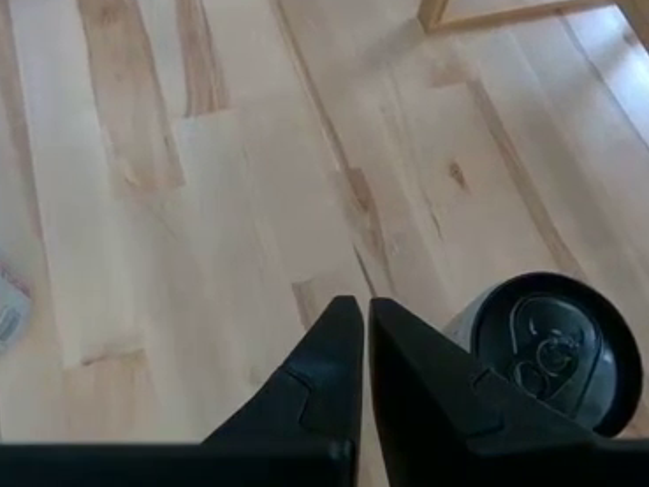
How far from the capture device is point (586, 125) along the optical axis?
1.330 feet

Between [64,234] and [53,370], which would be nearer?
[53,370]

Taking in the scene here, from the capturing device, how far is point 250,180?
362 millimetres

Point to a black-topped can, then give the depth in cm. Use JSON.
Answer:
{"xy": [547, 354], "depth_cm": 17.7}

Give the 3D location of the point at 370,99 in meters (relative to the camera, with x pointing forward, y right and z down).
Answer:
(0.395, 0.032, -0.100)

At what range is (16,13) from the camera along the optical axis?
39.2 centimetres

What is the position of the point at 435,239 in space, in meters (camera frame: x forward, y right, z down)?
(0.360, 0.070, -0.003)

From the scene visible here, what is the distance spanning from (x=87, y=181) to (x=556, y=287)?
280 millimetres

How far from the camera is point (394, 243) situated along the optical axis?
14.00 inches

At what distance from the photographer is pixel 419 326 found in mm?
90

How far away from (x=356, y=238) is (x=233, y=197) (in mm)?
80

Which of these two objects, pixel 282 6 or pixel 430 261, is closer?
pixel 430 261

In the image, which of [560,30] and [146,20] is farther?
[560,30]

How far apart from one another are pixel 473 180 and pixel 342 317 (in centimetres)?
30.3

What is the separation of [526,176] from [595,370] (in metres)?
0.230

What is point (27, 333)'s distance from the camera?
312mm

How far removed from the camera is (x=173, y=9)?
0.407m

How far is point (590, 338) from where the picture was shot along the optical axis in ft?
0.591
